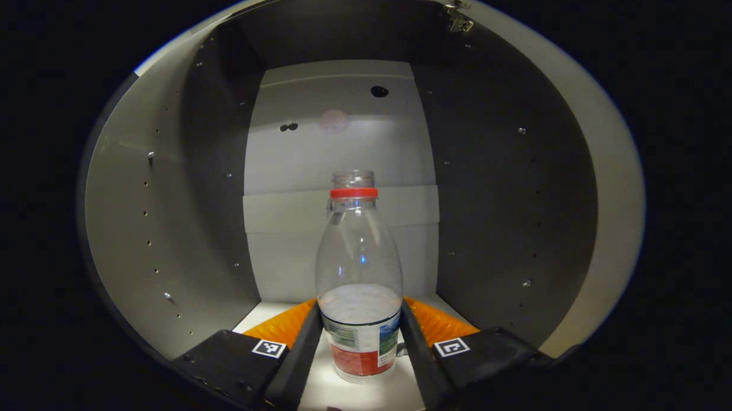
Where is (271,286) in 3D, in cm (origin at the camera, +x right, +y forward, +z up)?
(-16.2, 27.3, -15.9)

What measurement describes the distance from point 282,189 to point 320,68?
0.301 meters

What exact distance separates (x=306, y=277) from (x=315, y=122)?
29.3 cm

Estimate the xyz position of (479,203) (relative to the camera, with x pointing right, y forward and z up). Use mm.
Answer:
(134, 197, 4)

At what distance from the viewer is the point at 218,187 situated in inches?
8.59

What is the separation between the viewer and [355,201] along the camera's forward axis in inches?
4.42

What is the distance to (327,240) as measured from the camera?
0.369 ft

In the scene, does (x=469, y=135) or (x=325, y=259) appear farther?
(x=469, y=135)

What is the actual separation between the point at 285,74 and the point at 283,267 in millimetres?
431

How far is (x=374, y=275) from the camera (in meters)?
0.103

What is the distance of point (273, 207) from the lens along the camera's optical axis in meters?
0.270

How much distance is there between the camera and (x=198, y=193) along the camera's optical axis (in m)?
0.174

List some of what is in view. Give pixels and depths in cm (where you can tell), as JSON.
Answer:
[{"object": "clear plastic bottle", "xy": [359, 278]}, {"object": "white back panel", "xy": [336, 147], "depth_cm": 28.8}, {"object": "cabinet", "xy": [158, 231]}]

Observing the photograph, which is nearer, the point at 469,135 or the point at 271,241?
the point at 469,135

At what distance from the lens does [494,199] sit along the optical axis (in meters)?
0.169

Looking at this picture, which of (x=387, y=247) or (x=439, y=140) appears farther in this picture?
(x=439, y=140)

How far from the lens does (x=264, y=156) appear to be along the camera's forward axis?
272 millimetres

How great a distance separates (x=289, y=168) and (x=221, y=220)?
0.466 ft
